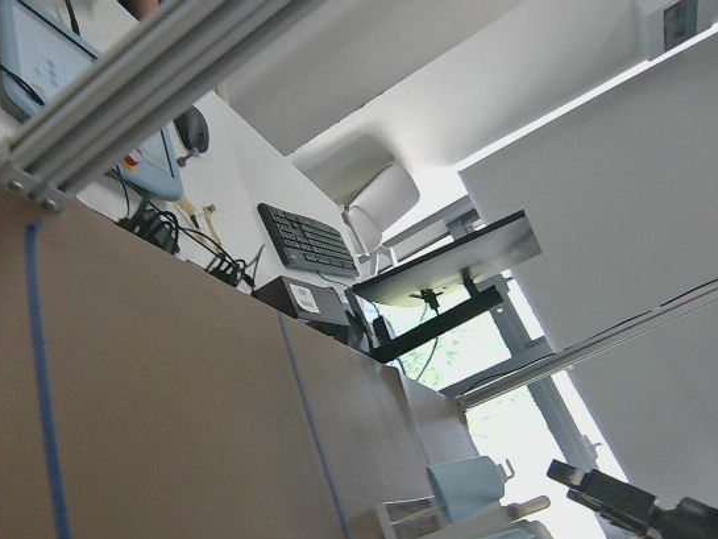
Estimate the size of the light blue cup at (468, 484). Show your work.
Real span ≈ 9.2 cm
Opposite edges: (435, 496), (504, 473)
Span in the image = sqrt((504 - 435)^2 + (496 - 473)^2) = 73 px
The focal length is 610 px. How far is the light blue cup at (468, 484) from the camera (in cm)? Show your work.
Distance = focal length * real span / span in the image = 610 * 9.2 / 73 = 76.9 cm
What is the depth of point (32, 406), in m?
0.429
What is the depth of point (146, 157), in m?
0.901
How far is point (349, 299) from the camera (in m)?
1.334
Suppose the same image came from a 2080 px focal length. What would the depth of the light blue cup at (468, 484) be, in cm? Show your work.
Distance = focal length * real span / span in the image = 2080 * 9.2 / 73 = 262.1 cm
